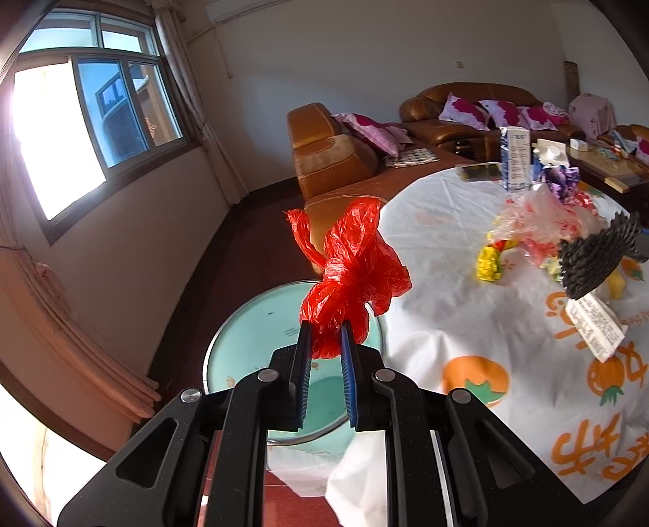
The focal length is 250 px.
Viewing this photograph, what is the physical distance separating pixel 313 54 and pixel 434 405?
9.376ft

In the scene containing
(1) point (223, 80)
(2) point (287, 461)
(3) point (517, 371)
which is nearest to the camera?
(3) point (517, 371)

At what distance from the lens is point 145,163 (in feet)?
4.035

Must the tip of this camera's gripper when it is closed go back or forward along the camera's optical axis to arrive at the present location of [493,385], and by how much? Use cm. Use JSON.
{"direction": "forward", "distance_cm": 2.1}

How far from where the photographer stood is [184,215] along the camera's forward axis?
63.70 inches

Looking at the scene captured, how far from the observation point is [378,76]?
2.040 m

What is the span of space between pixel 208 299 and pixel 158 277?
385 millimetres

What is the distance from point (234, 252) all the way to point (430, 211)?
5.850 feet

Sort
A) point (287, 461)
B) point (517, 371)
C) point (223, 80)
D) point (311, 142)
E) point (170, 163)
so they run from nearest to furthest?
1. point (517, 371)
2. point (287, 461)
3. point (311, 142)
4. point (170, 163)
5. point (223, 80)

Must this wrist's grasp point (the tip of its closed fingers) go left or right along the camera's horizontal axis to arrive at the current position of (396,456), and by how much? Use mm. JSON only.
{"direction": "right", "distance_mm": 18}

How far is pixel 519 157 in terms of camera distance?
340mm

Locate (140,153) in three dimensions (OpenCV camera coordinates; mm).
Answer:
(-1247, -765, 1215)

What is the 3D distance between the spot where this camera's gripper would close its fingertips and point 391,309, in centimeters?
13.9

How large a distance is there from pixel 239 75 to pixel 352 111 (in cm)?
127.4

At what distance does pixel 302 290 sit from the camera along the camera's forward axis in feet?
1.171

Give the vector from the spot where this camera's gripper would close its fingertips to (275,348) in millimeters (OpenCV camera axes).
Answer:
(-81, 99, 261)

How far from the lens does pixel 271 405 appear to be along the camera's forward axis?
2.71 inches

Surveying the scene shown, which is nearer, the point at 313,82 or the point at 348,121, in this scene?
the point at 348,121

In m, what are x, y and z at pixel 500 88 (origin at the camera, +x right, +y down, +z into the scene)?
(2.031, -2.064, 1.790)

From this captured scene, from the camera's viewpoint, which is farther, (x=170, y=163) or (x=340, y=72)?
(x=340, y=72)

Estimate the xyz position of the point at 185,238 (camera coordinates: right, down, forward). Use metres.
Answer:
(-0.990, -0.198, 1.570)

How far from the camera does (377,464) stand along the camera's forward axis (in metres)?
0.167

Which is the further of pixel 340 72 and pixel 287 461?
pixel 340 72

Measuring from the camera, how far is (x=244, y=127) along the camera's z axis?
2241mm

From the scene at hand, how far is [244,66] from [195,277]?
2155 mm

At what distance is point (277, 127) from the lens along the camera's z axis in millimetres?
2302

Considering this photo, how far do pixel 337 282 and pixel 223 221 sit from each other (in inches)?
92.66
